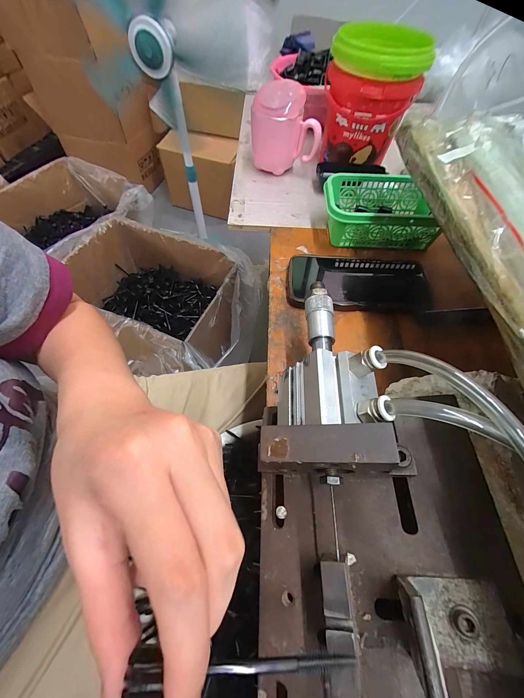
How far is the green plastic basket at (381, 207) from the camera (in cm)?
36.1
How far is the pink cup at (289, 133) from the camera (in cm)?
42.8
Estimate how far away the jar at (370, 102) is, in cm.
40.6
